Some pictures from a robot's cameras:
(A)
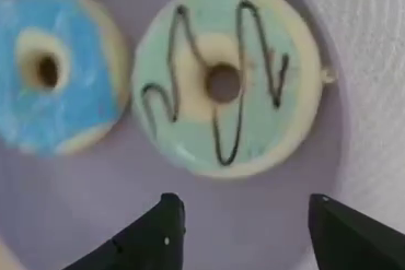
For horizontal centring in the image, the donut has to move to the right.
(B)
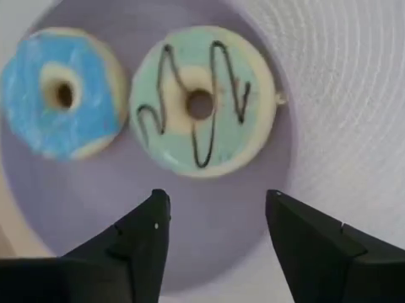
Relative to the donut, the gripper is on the right.
